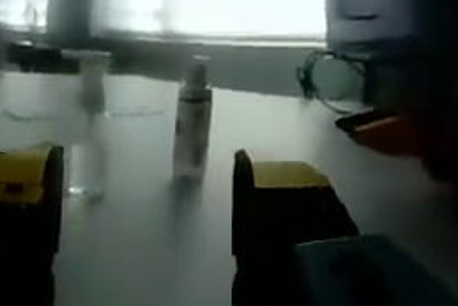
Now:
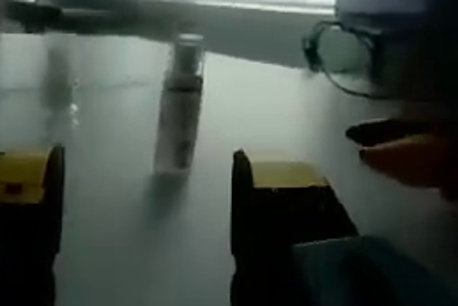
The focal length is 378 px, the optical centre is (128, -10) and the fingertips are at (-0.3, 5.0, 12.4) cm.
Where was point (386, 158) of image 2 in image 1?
[371, 135]
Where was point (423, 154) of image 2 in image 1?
[404, 129]
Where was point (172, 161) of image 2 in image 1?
[189, 164]
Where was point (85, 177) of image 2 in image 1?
[91, 194]
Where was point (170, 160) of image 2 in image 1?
[187, 163]
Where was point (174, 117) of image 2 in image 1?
[189, 124]
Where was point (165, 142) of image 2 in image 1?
[181, 149]
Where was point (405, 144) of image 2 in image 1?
[388, 122]
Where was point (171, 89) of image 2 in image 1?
[186, 99]
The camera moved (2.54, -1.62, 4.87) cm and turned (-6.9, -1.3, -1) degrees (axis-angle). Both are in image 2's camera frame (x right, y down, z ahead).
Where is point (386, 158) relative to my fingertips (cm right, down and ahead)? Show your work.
Same point in image 1: (371, 135)
Lens distortion: too large to triangulate
Depth by eye ≈ 15.3 cm
Right of the camera ≈ 14.0 cm
Down from the camera ≈ 9.1 cm
From the fingertips = (right, down, depth) - fingertips = (14.0, 9.1, 15.3) - (-0.3, 5.0, 12.4) = (14.3, 4.1, 2.9) cm
Is that point where the fingertips would close? no
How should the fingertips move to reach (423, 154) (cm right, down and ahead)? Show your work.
Same point in image 1: (404, 129)
Lens distortion: too large to triangulate
Depth by eye ≈ 14.1 cm
Right of the camera ≈ 15.9 cm
Down from the camera ≈ 8.9 cm
From the fingertips = (right, down, depth) - fingertips = (15.9, 8.9, 14.1) - (-0.3, 5.0, 12.4) = (16.2, 3.9, 1.7) cm
Is that point where the fingertips would close? no
